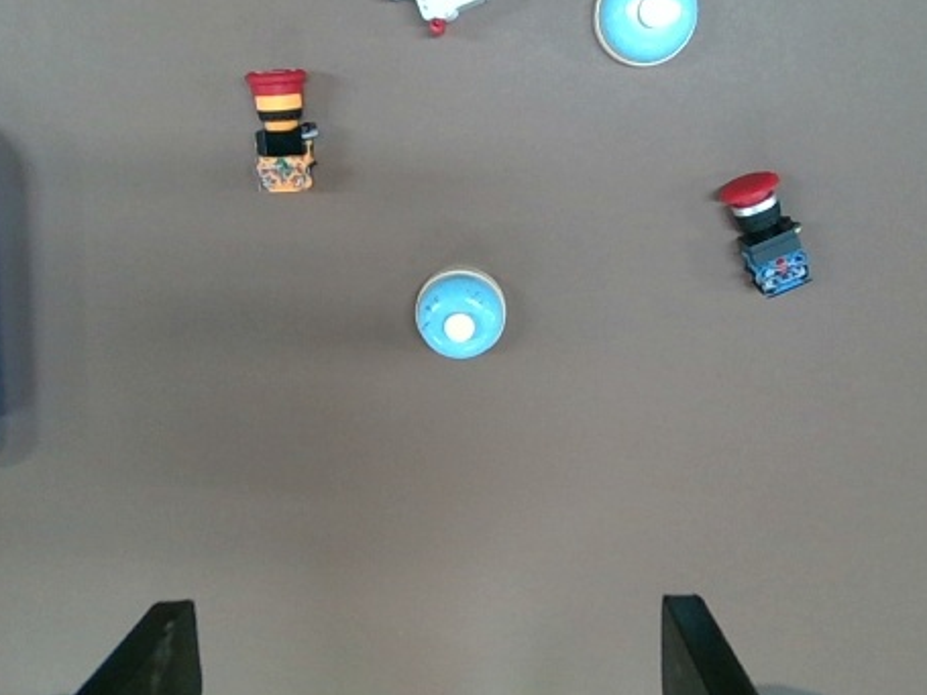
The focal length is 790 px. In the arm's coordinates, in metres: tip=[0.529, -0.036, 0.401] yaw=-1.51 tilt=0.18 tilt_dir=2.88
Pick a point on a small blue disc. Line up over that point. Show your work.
Small blue disc: pixel (646, 11)
Going straight down, the gripper lands at: (492, 249)
Offset right in the image ≈ 0.093 m
Offset up in the image ≈ 0.150 m
Image right, in the arm's axes = (cos(yaw), sin(yaw)) = (cos(-1.51), sin(-1.51)) = (0.061, -0.998)
Image up, in the arm's axes = (-sin(yaw), cos(yaw)) = (0.998, 0.061)
Move = offset right · image right + offset up · image up = 0.093 · (0.061, -0.998) + 0.150 · (0.998, 0.061) = (0.155, -0.084) m
Target = tip + move = (0.529, -0.036) + (0.155, -0.084) = (0.684, -0.120) m
Length of the move = √(0.155² + (-0.084)²) = 0.176 m
Lined up to begin with (within 0.02 m)? 0.176 ≥ 0.02, so no
